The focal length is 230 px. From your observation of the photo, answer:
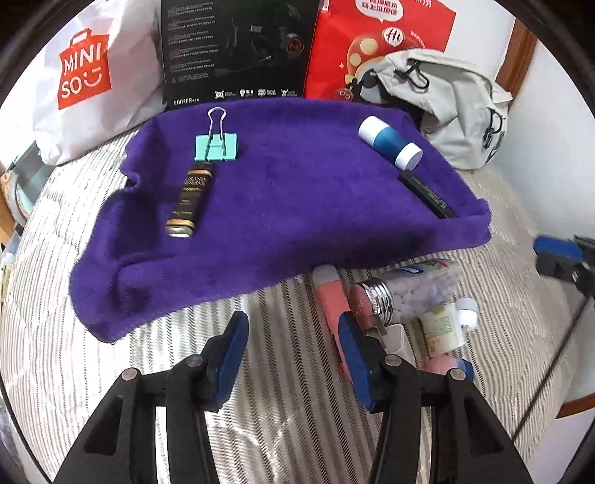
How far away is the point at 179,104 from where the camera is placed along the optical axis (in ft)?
0.840

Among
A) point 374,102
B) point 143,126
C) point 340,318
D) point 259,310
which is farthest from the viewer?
point 374,102

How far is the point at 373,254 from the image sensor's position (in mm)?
148

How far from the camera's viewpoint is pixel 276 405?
0.113 metres

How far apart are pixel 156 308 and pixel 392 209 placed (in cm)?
20.8

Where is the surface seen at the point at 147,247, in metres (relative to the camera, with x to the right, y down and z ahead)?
(-0.102, -0.007, 0.136)

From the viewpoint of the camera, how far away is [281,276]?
143mm

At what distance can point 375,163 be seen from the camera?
230 mm

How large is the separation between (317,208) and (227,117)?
0.157 metres

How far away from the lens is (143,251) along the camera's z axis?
0.129 metres

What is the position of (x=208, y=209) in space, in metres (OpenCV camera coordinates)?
(-0.068, -0.039, 0.170)

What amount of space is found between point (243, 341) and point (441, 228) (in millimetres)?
160

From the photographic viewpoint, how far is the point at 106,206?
0.118 metres

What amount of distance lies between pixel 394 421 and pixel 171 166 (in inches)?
9.65

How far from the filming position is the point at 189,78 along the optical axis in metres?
0.224

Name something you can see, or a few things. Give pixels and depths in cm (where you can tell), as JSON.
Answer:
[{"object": "red paper bag", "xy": [376, 45]}, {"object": "pill bottle", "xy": [402, 294], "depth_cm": 12.5}, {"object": "white plastic shopping bag", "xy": [93, 75]}, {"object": "upright black cardboard box", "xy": [234, 48]}]

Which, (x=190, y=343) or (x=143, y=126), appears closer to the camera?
(x=190, y=343)

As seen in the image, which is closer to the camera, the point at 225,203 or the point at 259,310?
the point at 259,310
